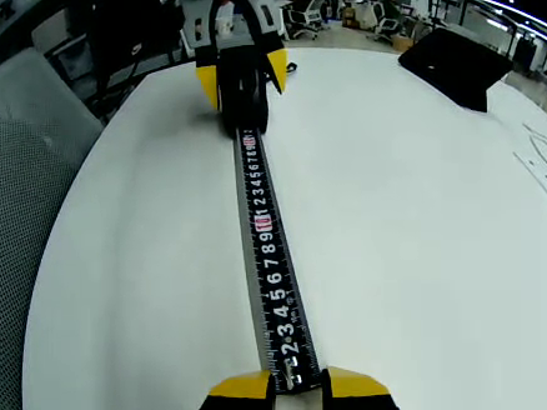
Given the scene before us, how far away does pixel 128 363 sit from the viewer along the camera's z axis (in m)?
0.12

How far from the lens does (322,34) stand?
405.0 cm

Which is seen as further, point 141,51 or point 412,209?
point 141,51

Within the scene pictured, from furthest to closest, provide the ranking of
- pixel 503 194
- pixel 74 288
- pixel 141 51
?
1. pixel 141 51
2. pixel 503 194
3. pixel 74 288

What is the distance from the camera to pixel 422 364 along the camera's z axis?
109 mm

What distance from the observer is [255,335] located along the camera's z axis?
0.425ft

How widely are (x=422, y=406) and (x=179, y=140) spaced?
0.31 metres

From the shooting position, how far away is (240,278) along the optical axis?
6.09 inches

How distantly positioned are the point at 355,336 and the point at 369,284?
0.113ft

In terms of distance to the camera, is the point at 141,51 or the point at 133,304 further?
the point at 141,51

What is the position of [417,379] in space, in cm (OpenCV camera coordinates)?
(7.7, 9.1, 10.3)

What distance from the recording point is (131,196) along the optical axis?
0.707 feet

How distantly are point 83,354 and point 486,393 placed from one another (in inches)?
10.08

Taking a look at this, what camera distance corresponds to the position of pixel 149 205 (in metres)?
0.20

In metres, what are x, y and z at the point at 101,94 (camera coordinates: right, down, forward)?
(-0.770, -0.530, 0.941)

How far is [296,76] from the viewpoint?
390 mm

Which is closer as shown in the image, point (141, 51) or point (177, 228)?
point (177, 228)

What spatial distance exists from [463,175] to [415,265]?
5.49 inches

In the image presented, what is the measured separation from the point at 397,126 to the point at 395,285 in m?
0.21

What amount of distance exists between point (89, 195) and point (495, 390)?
37.3cm

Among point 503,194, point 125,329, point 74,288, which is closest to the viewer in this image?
point 125,329

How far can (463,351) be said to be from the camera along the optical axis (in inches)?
4.28

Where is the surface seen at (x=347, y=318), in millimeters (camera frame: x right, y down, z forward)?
(41, 62, 133)
